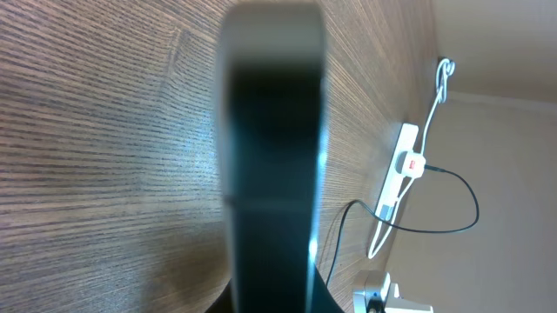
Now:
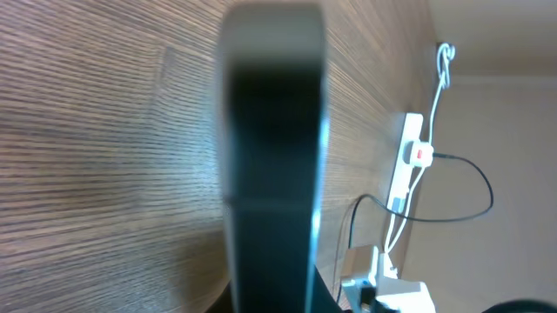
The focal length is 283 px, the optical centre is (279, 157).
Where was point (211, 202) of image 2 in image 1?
[209, 192]
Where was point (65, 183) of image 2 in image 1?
[68, 159]
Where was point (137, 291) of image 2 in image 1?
[128, 276]
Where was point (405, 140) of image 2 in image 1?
[399, 149]
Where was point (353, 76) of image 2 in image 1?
[358, 80]
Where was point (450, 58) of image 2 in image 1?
[449, 74]
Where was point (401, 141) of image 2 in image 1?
[395, 150]
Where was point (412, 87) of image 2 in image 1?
[411, 98]
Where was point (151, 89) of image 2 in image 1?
[164, 71]
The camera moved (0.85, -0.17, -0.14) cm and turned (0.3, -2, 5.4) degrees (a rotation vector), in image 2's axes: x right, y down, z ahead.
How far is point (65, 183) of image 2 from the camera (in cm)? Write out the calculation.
Same point in image 1: (68, 159)
Lens distortion: small
Without the rotation = (68, 159) rotated by (-0.3, 2, -5.4) degrees = (84, 179)
Shift in x = 84 - 65 = 19 px
Pixels from centre = 84 - 279 = -195 px
Depth = (focal length · move right - pixels from centre · move ahead) / shift = (283 · 0.85 - (-195) · (-0.14)) / 19 = (240.55 - 27.3) / 19 = 213.25 / 19 = 11.2 cm
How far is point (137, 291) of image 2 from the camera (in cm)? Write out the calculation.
Same point in image 1: (128, 276)
Lens distortion: small
Without the rotation = (128, 276) rotated by (-0.3, 2, -5.4) degrees = (152, 289)
Shift in x = 152 - 137 = 15 px
Pixels from centre = 152 - 279 = -127 px
Depth = (focal length · move right - pixels from centre · move ahead) / shift = (283 · 0.85 - (-127) · (-0.14)) / 15 = (240.55 - 17.78) / 15 = 222.77 / 15 = 14.9 cm
